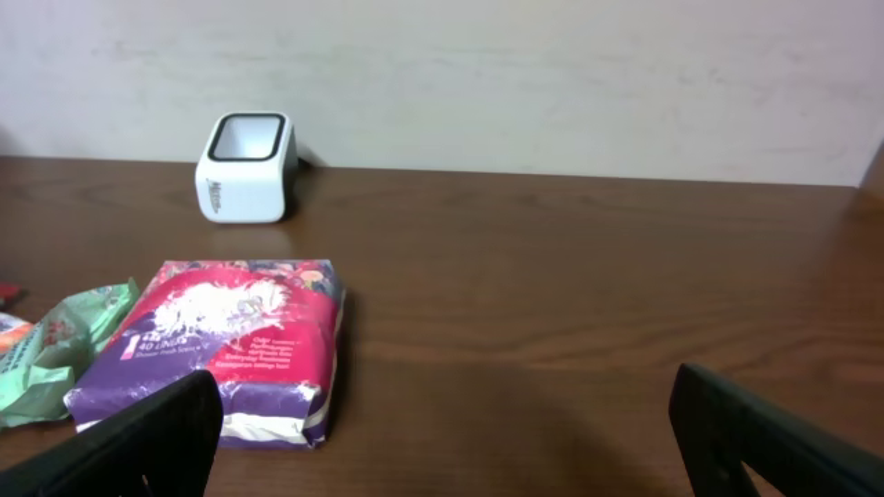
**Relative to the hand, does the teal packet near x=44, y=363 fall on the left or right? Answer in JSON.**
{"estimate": "left"}

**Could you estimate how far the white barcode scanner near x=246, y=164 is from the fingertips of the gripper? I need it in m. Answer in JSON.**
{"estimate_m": 0.42}

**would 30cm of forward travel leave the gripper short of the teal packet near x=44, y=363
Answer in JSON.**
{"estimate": false}

